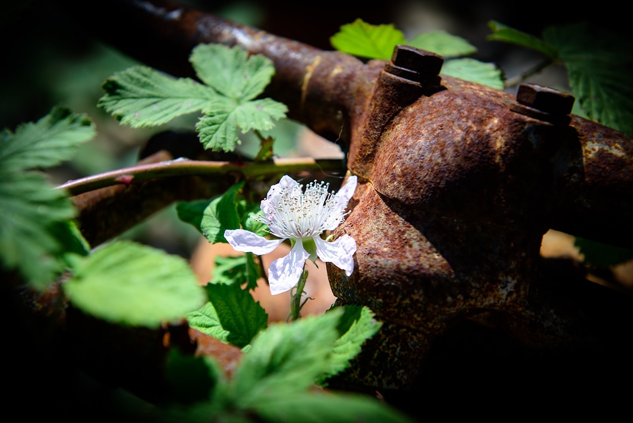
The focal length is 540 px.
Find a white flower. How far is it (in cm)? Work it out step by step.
Pixel: (299, 229)
Edges: (242, 251), (355, 189)
Apparent span = sqrt((355 - 242)^2 + (251 - 189)^2) = 129 px
True span: about 3.5 cm
Depth = focal length * true span / apparent span = 540 * 3.5 / 129 = 14.7 cm
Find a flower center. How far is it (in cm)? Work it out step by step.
Pixel: (303, 211)
Edges: (256, 219), (339, 202)
Apparent span = sqrt((339 - 256)^2 + (219 - 202)^2) = 85 px
True span: about 2.3 cm
Depth = focal length * true span / apparent span = 540 * 2.3 / 85 = 14.6 cm
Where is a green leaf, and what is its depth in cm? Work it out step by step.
Pixel: (192, 96)
Edges: (99, 99), (284, 105)
Apparent span = sqrt((284 - 99)^2 + (105 - 99)^2) = 185 px
True span: about 6.0 cm
Depth = focal length * true span / apparent span = 540 * 6.0 / 185 = 17.5 cm
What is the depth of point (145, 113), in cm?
17.0
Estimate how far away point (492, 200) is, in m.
0.13
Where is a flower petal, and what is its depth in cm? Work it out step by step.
Pixel: (250, 241)
Edges: (224, 235), (275, 247)
Apparent span = sqrt((275 - 224)^2 + (247 - 235)^2) = 52 px
True span: about 1.4 cm
Depth = focal length * true span / apparent span = 540 * 1.4 / 52 = 14.5 cm
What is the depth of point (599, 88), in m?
0.18
